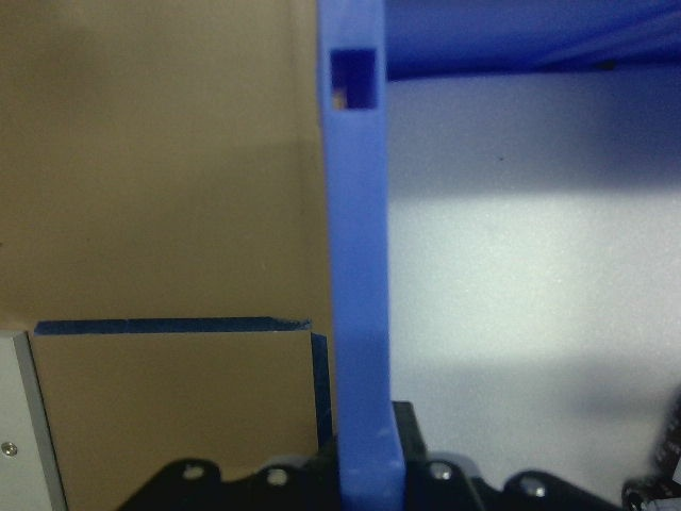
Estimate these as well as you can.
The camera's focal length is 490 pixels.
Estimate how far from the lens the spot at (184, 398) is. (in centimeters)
32.6 cm
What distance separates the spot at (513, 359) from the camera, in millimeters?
309 mm
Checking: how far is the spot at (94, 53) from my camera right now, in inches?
10.9 in
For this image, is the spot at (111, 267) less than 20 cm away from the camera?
nope
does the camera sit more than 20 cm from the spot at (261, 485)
nope
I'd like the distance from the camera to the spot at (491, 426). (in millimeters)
321 mm
